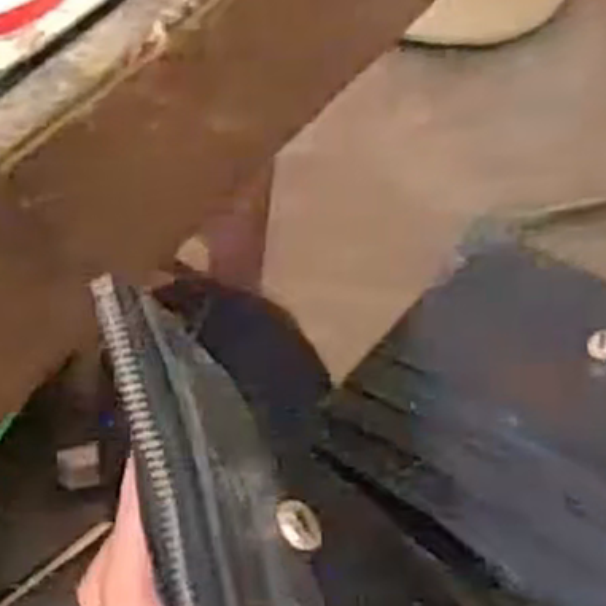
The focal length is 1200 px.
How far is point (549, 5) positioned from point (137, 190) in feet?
4.430

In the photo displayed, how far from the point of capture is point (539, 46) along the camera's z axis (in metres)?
1.651

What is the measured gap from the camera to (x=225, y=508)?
217 mm

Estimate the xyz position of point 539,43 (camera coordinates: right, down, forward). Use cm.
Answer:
(32.1, -35.2, 165.0)

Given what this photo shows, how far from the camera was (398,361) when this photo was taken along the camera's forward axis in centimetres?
29.7

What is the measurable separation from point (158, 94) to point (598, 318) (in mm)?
156

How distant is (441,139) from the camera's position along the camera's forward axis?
5.679ft

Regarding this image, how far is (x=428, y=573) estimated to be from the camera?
0.258 m

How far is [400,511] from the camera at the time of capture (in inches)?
10.51

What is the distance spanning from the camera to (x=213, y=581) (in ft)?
0.689

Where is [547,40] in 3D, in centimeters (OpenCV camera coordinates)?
(33.1, -35.6, 164.6)

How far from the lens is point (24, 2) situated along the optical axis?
1.345 ft

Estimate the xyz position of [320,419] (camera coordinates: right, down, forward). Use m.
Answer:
(0.004, 0.028, 0.284)

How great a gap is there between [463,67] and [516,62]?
73 millimetres

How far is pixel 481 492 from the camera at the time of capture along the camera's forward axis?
264 mm
